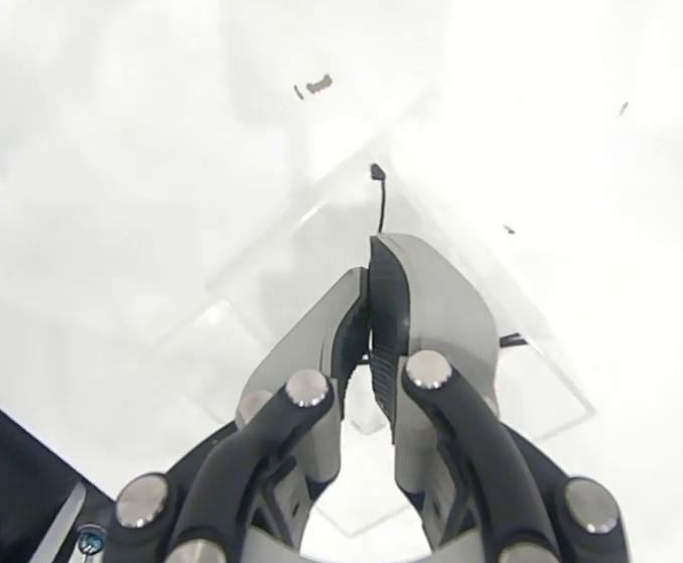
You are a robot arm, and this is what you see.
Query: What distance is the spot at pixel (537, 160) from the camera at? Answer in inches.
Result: I'd say 5.2 inches.
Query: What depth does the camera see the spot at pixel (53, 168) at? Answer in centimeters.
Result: I'd estimate 16.4 centimeters.
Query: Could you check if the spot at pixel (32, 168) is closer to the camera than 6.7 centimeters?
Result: No
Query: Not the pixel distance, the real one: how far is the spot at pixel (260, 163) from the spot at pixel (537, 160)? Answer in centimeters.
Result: Roughly 8.9 centimeters in a straight line.
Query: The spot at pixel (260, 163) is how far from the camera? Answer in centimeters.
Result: I'd say 14.9 centimeters.
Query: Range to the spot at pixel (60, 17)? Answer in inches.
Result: It's roughly 5.5 inches from the lens.
